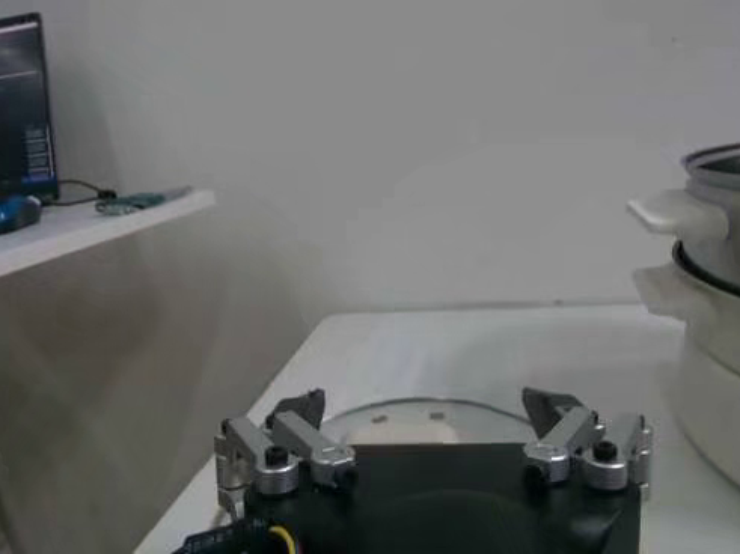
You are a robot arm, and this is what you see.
the lid at (409, 416) vs pixel (697, 113) farther: pixel (697, 113)
camera-to-pixel (15, 313) distance: 964 mm
3D dist pixel (15, 313) to the lid at (409, 416): 864 mm
